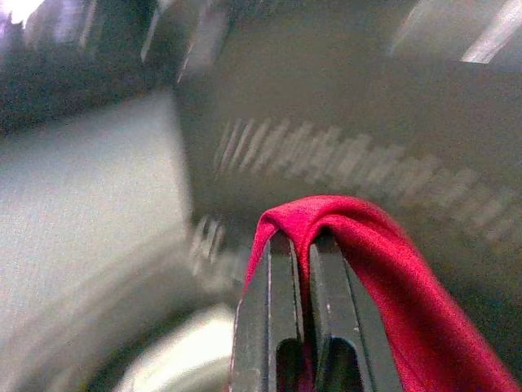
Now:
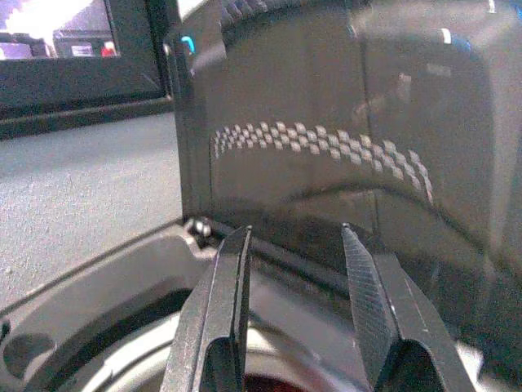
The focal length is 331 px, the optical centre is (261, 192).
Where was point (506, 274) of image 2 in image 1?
out of view
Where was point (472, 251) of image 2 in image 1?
out of view
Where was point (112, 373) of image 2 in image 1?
out of view
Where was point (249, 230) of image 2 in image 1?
on the gripper
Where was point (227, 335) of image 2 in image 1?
on the gripper
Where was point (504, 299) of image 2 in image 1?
out of view
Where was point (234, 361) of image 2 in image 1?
on the gripper
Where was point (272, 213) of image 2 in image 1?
hidden
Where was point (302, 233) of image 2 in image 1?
hidden
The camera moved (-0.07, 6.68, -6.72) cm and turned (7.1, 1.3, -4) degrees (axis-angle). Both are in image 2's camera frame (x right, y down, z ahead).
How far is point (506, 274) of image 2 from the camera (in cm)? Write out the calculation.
Match in image 1: out of view, so can't triangulate
Depth by eye ≈ 21.4 cm
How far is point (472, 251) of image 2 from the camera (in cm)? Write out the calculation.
Match in image 1: out of view, so can't triangulate
Depth by eye ≈ 22.7 cm
